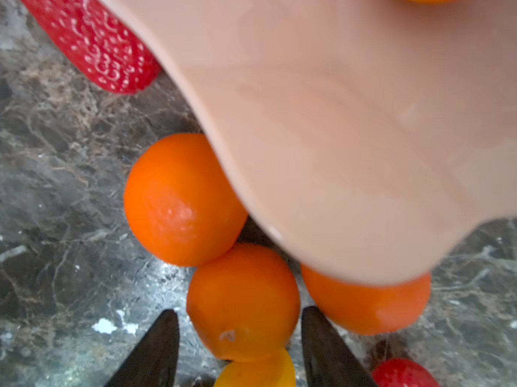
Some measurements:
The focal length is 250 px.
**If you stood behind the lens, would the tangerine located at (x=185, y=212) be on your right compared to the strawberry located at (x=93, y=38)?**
yes

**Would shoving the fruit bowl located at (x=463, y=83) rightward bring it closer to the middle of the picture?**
no

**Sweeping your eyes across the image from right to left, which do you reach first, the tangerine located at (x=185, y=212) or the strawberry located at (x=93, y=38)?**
the tangerine

